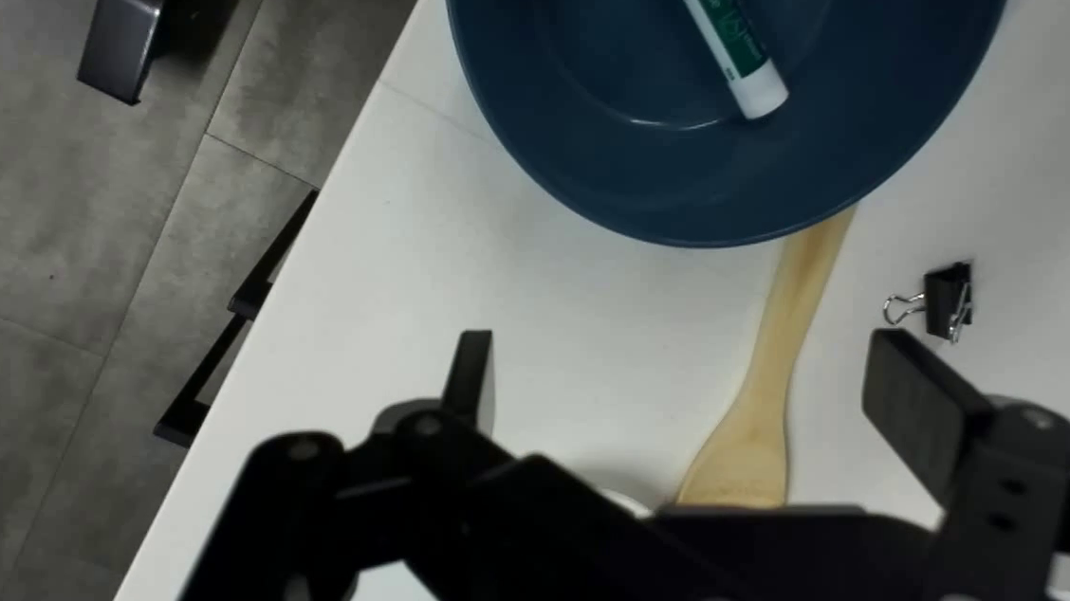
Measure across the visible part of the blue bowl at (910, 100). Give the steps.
True size ≈ 15.8 cm
Edge pixels: (469, 83), (968, 83)
Size in pixels = 968 - 469 = 499 px
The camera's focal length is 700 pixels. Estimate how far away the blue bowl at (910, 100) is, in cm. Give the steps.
Distance = focal length × true size / size in pixels = 700 × 15.8 / 499 = 22.2 cm
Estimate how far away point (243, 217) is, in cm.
113.1
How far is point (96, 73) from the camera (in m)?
0.905
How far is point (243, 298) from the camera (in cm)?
40.5
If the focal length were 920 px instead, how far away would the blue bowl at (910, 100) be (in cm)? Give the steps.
Distance = focal length × true size / size in pixels = 920 × 15.8 / 499 = 29.1 cm
